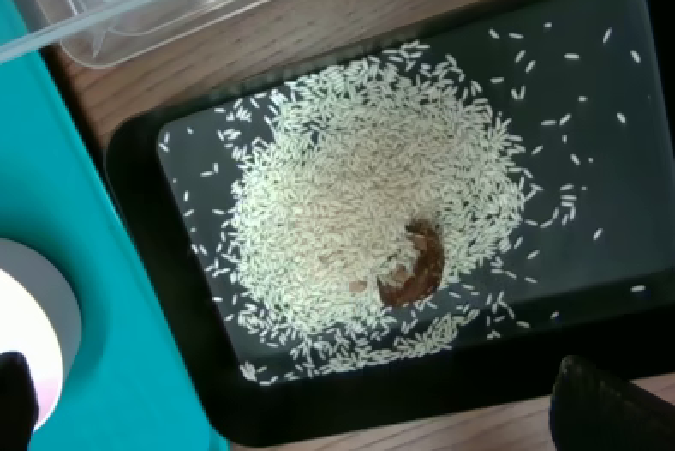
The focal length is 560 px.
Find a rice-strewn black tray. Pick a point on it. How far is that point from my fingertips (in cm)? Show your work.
Where the fingertips would meet: at (288, 385), depth ~ 9.5 cm
Rice-strewn black tray: at (643, 297), depth ~ 28.7 cm
Ahead = object depth - fingertip depth = 28.7 - 9.5 = 19.2 cm
Right of the fingertips ~ 18.4 cm
Down from the fingertips ~ 2.6 cm
Distance = sqrt(ahead**2 + right**2 + down**2) = sqrt(19.2**2 + 18.4**2 + 2.6**2) = 26.7 cm
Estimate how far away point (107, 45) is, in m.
0.282
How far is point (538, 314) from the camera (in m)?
0.296
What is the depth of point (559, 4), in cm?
25.4
